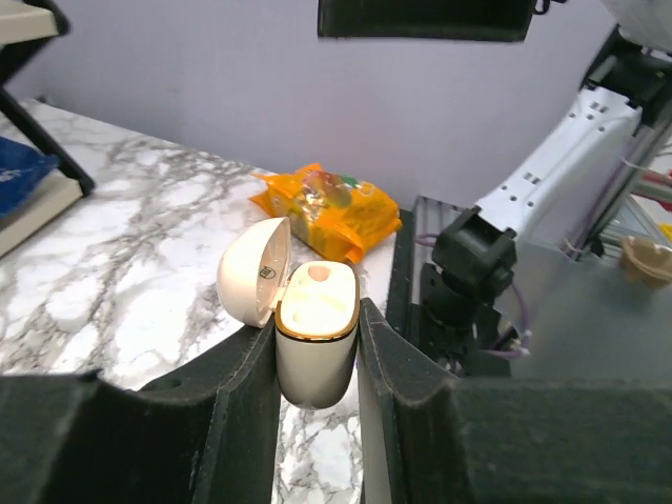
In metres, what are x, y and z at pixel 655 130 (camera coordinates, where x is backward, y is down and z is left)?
(-0.606, -0.180, -0.476)

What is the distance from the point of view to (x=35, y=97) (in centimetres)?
77.4

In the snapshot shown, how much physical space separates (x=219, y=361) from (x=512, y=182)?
0.42m

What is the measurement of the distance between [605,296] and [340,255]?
45.4 centimetres

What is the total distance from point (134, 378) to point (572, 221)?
729mm

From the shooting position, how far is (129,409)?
40 mm

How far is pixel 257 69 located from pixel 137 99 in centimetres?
24.6

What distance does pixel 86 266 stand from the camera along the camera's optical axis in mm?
474

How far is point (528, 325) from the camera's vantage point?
0.56 m

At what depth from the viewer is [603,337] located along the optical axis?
22.94 inches

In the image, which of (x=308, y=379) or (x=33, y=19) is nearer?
(x=308, y=379)

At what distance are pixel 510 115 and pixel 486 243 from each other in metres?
0.34

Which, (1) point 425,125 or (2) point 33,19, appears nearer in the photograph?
(2) point 33,19

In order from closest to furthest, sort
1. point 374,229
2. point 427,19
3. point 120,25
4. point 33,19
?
point 427,19, point 33,19, point 374,229, point 120,25

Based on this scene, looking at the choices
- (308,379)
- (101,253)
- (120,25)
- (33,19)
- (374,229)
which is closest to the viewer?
(308,379)

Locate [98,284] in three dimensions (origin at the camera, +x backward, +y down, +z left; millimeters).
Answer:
(-457, 36, 265)

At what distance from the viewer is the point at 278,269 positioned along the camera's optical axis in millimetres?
130

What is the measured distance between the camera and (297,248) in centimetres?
58.6

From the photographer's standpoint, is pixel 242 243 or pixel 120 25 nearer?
pixel 242 243

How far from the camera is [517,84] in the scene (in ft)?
2.09

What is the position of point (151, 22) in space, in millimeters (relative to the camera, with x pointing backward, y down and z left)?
(-679, -379, 304)

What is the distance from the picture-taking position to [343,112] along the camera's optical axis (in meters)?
0.71

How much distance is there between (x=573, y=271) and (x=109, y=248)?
0.72 meters
